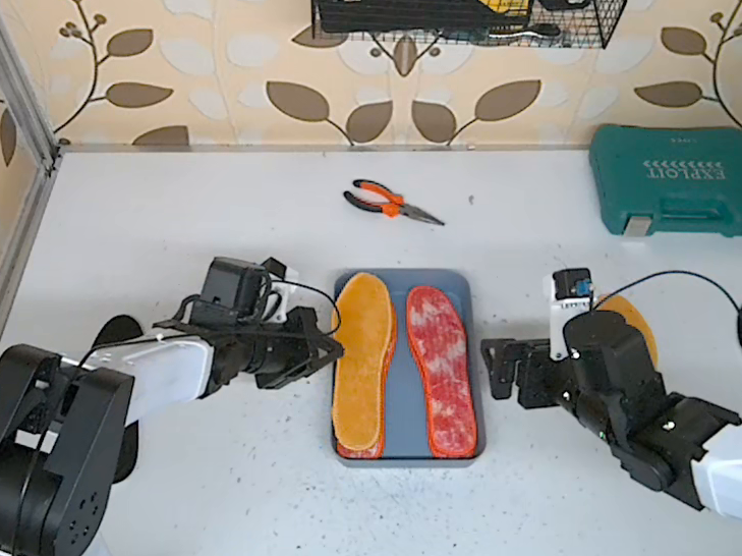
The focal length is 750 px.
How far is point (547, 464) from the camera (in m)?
0.903
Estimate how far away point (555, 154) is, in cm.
123.9
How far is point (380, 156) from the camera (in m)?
1.248
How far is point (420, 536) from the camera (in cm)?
84.8
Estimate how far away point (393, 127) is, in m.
1.240
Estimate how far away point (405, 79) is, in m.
1.159
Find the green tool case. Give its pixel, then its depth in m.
(647, 178), 1.134 m
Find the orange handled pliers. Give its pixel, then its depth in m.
(391, 205), 1.144 m
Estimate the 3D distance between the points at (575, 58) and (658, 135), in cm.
18.8
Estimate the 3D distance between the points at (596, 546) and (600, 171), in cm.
55.3
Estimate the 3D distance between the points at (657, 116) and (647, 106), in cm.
2.6
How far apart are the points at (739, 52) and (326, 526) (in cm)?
89.1
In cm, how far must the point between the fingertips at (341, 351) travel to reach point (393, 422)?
11.2
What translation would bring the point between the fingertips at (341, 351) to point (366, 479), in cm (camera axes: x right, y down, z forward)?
3.1, 14.2, -5.2
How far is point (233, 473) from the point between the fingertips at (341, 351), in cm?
19.3
